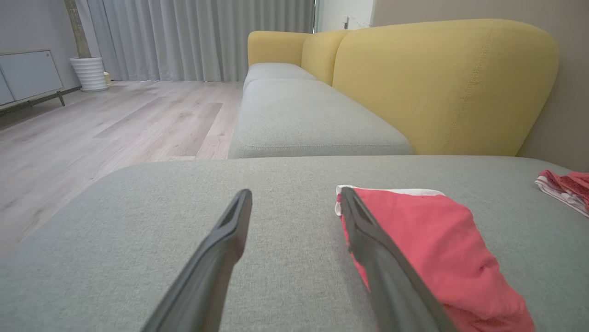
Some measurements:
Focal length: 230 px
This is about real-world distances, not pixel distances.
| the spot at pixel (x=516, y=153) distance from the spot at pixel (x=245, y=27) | 3500 millimetres. |
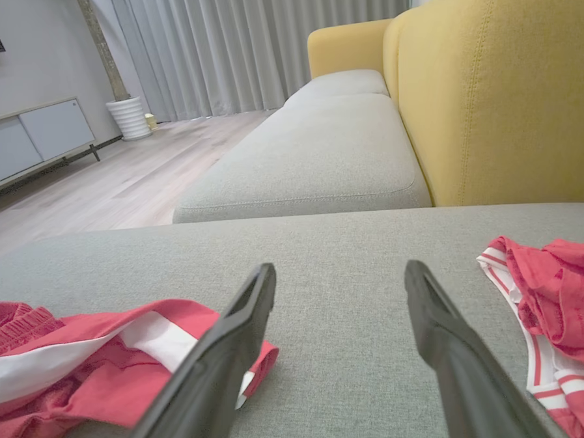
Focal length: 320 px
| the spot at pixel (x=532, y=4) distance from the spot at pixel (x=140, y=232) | 655 millimetres. |
